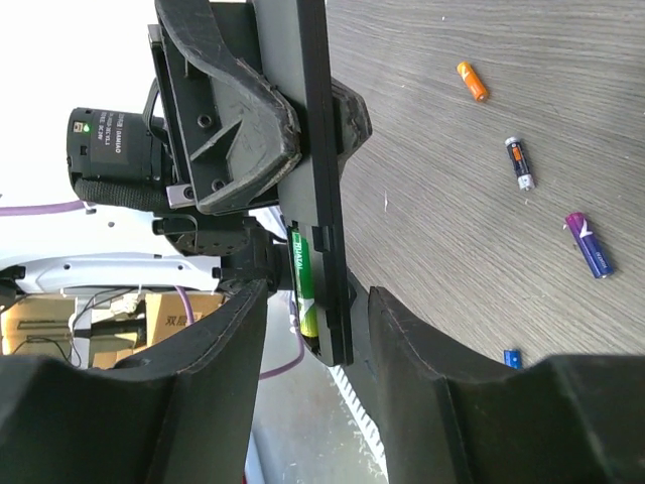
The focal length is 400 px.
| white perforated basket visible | No. |
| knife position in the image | Knife not found. |
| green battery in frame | Yes. |
